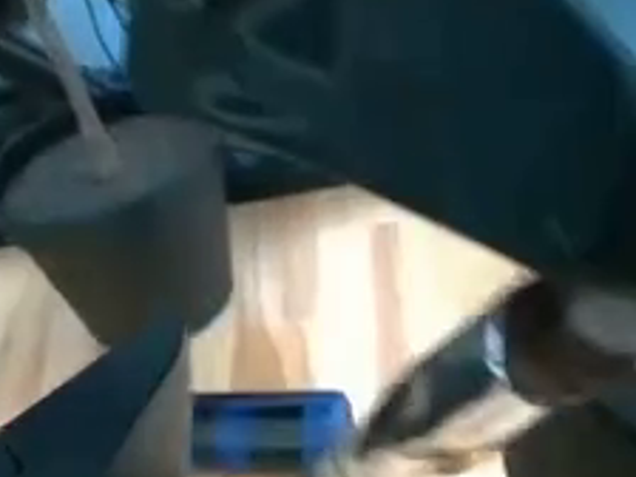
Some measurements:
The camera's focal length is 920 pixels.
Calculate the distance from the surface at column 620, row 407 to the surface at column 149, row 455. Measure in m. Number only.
0.042
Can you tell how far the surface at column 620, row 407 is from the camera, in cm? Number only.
8.6
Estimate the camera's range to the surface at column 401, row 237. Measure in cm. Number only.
49.7
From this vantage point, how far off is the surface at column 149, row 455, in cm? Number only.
8.1
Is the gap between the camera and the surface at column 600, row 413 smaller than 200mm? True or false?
True
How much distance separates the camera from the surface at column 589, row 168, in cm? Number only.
4.8
